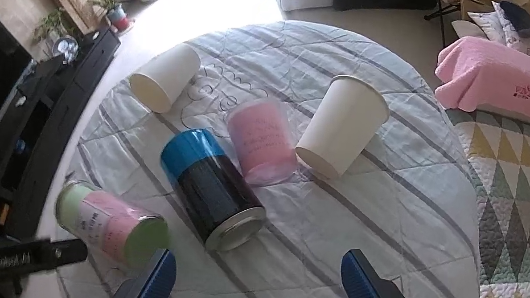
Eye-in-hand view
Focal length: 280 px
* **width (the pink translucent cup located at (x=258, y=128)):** 0.053 meters.
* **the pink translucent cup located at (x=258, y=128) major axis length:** 0.084 meters.
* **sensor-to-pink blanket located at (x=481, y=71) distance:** 0.492 meters.
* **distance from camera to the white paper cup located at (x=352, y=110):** 0.239 meters.
